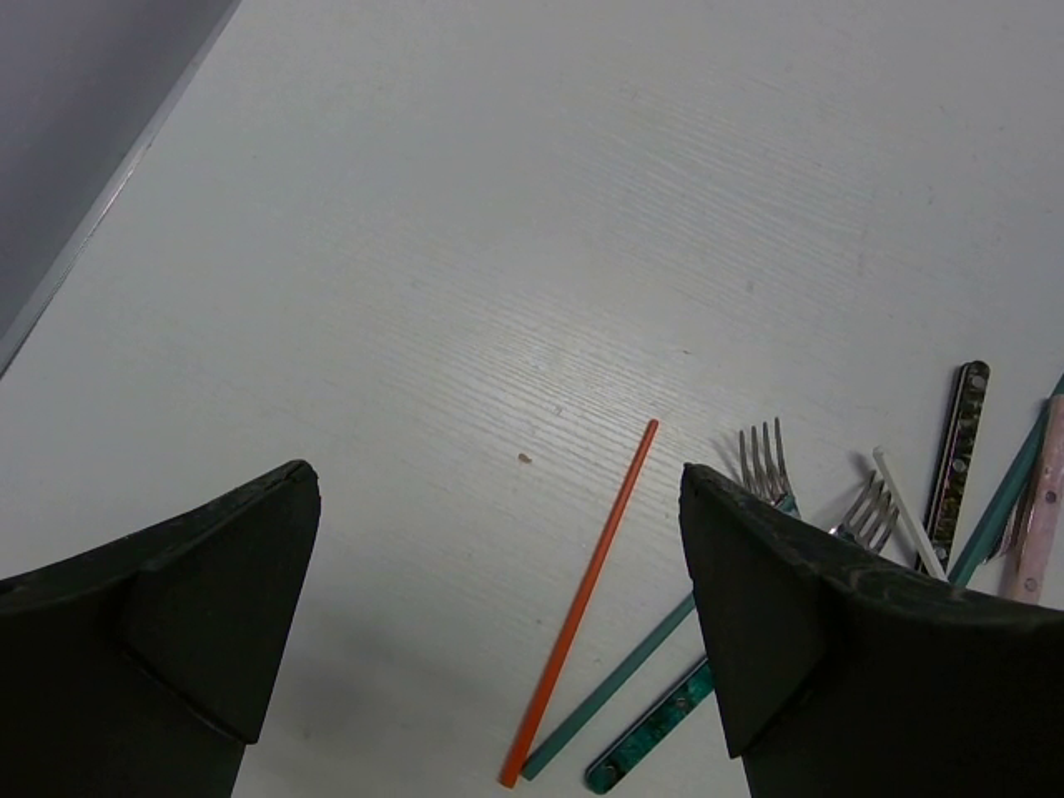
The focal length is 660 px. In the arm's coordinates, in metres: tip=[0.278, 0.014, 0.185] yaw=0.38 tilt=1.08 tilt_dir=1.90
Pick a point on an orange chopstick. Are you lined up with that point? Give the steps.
Orange chopstick: pixel (537, 707)
Going straight down, the gripper lands at: (475, 509)
Gap right in the image ≈ 0.031 m
Gap up in the image ≈ -0.092 m
Image right, in the arm's axes = (cos(yaw), sin(yaw)) = (cos(0.38), sin(0.38)) = (0.929, 0.371)
Image up, in the arm's axes = (-sin(yaw), cos(yaw)) = (-0.371, 0.929)
Move = gap right × image right + gap up × image up = 0.031 × (0.929, 0.371) + (-0.092) × (-0.371, 0.929) = (0.063, -0.074) m
Goal = tip + move = (0.278, 0.014) + (0.063, -0.074) = (0.341, -0.060) m
Distance to move = √(0.063² + (-0.074)²) = 0.097 m
Lined up (within 0.02 m)? 0.097 ≥ 0.02, so no
